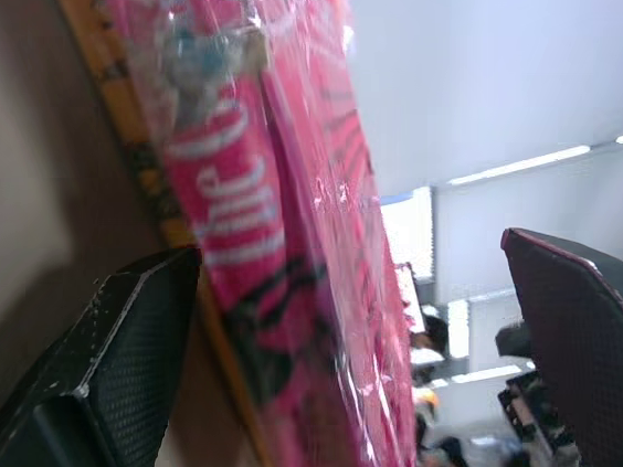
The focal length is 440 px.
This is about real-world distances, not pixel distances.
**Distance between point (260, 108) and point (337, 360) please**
56 millimeters

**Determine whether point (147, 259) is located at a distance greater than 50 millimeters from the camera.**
Yes

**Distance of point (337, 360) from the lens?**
96 millimeters

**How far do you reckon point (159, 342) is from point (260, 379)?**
28 millimeters

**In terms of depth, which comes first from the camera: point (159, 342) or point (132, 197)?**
Point (159, 342)

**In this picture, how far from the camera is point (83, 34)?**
95 millimeters

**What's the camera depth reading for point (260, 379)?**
96 millimeters

